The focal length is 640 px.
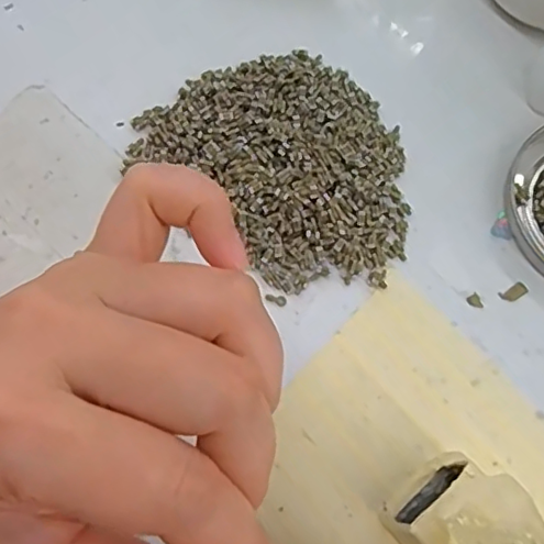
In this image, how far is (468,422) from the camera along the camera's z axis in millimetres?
242

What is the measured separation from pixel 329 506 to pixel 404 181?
0.427 ft

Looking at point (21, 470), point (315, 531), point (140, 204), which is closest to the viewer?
point (21, 470)

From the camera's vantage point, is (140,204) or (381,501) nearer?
(140,204)

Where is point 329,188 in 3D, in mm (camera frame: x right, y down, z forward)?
(23, -33, 254)

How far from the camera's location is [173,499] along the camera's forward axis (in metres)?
0.12

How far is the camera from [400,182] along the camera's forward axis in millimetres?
266

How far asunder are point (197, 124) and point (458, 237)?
116 millimetres

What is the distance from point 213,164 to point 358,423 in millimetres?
113

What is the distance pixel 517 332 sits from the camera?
0.831ft

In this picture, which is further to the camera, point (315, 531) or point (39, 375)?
point (315, 531)

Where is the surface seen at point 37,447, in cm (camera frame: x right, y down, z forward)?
(-4.4, 3.3, 11.9)

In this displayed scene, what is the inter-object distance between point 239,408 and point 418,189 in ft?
0.53

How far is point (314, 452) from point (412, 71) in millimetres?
170

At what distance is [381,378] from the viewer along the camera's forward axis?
0.24 m

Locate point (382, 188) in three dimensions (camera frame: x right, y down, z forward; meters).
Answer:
(0.045, -0.034, 0.261)

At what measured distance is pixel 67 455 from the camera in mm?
119

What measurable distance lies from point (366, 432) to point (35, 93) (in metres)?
0.19

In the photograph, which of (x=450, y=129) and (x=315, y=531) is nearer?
(x=315, y=531)

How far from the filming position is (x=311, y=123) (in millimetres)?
265

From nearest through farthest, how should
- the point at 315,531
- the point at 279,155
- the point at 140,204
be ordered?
the point at 140,204 → the point at 315,531 → the point at 279,155

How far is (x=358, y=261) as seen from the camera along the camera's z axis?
252 millimetres

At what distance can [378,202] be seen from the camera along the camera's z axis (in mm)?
258
